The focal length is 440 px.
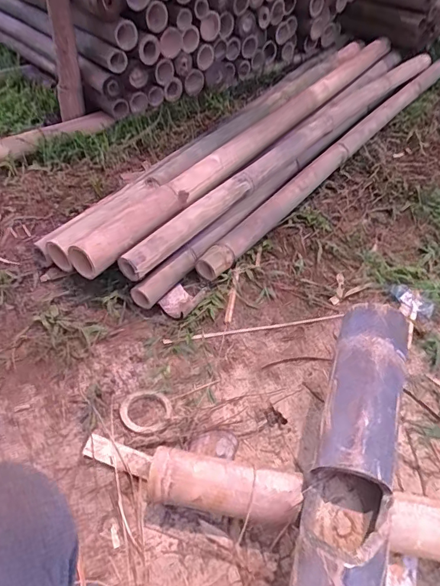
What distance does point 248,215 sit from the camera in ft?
3.484

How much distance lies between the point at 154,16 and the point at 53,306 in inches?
38.06

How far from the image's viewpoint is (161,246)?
0.862 meters

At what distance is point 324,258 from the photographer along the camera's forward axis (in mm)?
1053

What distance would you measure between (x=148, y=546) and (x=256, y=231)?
67.0cm

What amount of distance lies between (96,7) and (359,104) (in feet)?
2.893

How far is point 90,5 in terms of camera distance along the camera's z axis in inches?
47.01

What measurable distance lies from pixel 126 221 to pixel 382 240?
651 mm

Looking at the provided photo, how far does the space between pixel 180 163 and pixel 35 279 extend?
0.449 m

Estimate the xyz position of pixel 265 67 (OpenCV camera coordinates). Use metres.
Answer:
(0.181, -0.903, 1.762)

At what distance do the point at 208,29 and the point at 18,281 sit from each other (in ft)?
3.533

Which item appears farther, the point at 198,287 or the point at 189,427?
the point at 198,287

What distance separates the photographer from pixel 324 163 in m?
1.262

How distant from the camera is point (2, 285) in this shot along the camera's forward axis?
89.0 cm

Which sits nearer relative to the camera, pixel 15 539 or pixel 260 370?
pixel 15 539

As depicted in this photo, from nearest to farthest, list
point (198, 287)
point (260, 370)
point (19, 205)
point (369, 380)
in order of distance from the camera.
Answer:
point (369, 380) < point (260, 370) < point (198, 287) < point (19, 205)

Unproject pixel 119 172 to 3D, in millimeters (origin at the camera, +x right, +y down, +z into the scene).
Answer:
(-286, -345, 1254)

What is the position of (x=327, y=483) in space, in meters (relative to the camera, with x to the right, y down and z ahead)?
(0.136, 0.242, 0.559)

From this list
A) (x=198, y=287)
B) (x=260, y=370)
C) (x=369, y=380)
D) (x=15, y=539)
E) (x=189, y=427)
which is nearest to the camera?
(x=15, y=539)

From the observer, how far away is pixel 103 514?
63.1cm

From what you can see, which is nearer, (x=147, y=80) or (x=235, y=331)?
(x=235, y=331)

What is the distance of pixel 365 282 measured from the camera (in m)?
1.014

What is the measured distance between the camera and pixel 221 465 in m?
0.588
